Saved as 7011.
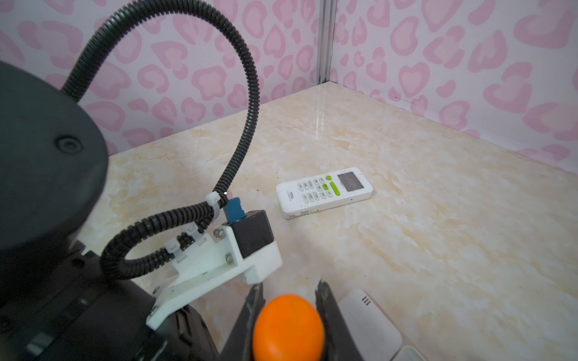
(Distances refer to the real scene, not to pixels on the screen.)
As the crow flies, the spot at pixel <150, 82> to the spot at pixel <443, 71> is 65.1 centimeters.
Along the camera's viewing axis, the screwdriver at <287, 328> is 6.7 centimeters out.
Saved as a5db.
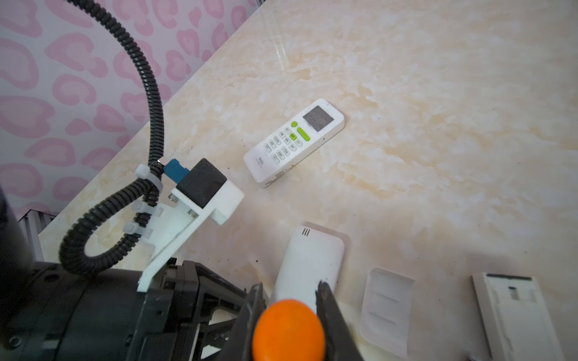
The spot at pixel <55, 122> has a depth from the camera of 38.9 centimeters.
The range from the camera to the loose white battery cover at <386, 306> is 17.4 centimeters.
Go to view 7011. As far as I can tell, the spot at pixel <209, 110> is 56.5 centimeters from the camera.
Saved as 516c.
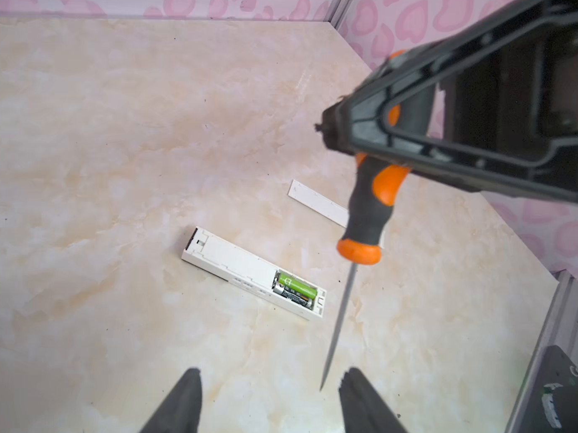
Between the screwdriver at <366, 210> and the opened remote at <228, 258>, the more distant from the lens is the opened remote.
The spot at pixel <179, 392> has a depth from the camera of 7.7 centimeters.
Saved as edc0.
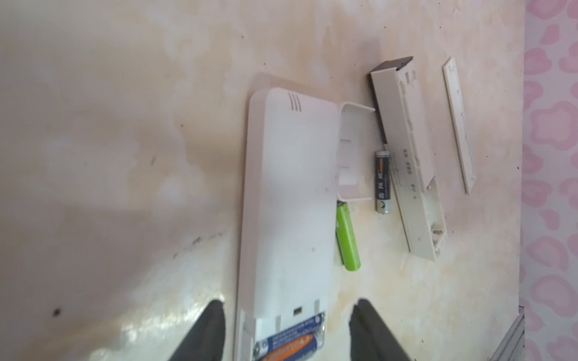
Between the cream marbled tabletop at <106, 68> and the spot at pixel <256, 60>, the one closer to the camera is the cream marbled tabletop at <106, 68>.
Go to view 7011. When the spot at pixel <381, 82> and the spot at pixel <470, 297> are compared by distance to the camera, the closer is the spot at pixel <470, 297>.
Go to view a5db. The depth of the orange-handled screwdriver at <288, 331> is 6.3 centimeters.
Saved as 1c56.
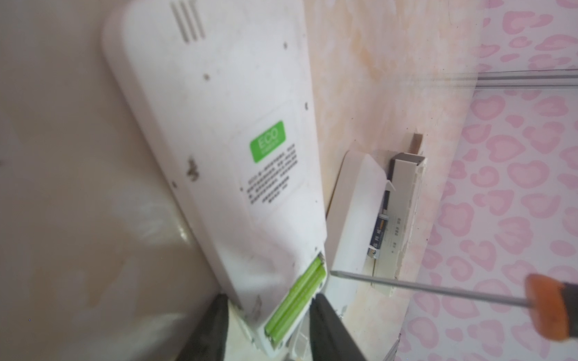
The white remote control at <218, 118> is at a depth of 5.4 centimeters.
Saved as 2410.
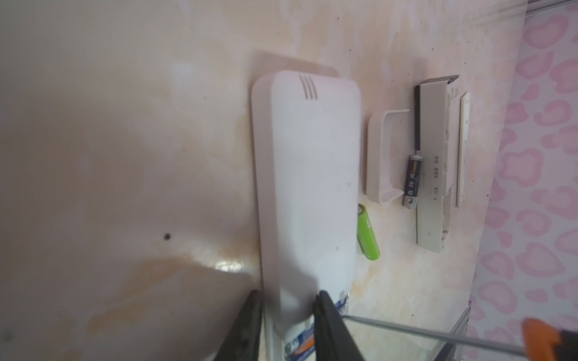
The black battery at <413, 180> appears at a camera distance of 18.5 centimeters.
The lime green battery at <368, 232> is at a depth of 14.0 centimeters.
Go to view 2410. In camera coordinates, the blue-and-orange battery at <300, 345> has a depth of 10.2 centimeters.
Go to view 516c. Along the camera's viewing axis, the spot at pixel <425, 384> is 32.2 centimeters out.
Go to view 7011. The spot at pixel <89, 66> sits 11.1 centimeters from the camera.
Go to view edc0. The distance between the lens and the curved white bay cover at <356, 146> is 19.5 centimeters.
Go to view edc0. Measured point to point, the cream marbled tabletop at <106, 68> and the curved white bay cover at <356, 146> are 14.6 centimeters apart.
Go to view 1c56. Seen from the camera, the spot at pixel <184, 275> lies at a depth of 7.8 centimeters.
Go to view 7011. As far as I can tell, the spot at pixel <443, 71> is 43.9 centimeters from the camera.
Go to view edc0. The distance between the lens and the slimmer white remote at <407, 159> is 20.9 centimeters.
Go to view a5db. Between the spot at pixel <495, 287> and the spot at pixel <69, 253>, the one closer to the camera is the spot at pixel <69, 253>.
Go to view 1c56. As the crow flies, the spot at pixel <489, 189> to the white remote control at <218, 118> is 84.1 centimeters.
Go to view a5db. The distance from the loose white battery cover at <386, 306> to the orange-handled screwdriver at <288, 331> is 15.1 centimeters.
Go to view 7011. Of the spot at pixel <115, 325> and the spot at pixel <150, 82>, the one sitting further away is the spot at pixel <150, 82>.
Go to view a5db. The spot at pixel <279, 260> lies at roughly 21.9 centimeters from the camera.
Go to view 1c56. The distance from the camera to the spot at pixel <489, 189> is 68.4 centimeters.
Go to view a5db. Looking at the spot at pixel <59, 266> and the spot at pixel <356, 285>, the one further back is the spot at pixel <356, 285>.
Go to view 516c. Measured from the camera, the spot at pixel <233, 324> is 26.4 centimeters away.
